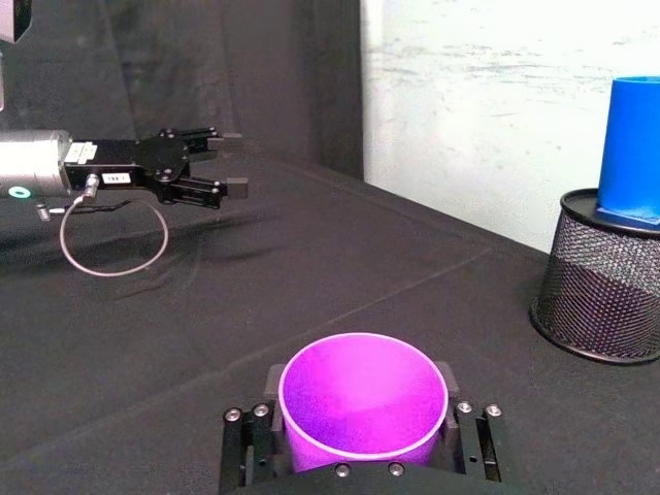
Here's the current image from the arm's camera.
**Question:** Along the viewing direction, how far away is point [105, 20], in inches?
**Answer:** 25.6 inches

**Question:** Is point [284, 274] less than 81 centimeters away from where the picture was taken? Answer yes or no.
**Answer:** Yes

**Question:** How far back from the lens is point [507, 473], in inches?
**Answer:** 4.7 inches

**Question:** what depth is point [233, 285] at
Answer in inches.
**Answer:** 15.1 inches

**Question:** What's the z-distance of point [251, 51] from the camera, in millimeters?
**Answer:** 793 millimeters

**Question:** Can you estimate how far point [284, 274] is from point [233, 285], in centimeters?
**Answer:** 4.9 centimeters

